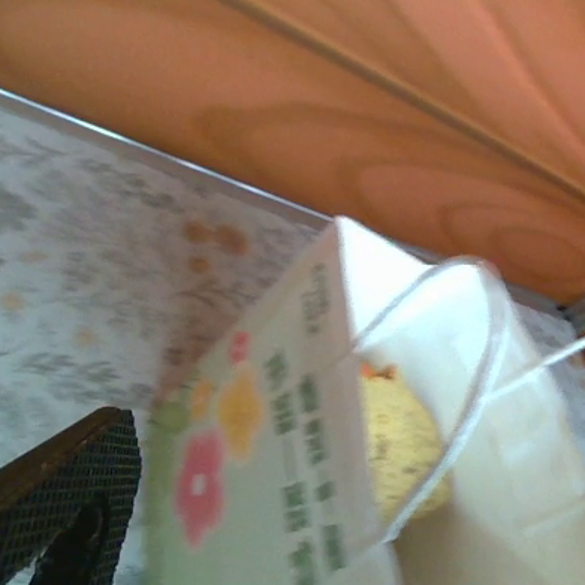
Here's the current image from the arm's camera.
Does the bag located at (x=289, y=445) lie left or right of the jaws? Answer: I'd say left.
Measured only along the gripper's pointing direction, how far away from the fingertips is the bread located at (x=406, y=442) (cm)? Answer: Around 18.4 cm forward.
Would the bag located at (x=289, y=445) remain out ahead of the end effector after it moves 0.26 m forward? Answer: no
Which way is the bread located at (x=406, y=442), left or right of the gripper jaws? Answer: Right, that's it.
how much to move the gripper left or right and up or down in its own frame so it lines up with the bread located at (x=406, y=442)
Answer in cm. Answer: The gripper should go 2.2 cm right and 19.2 cm down.
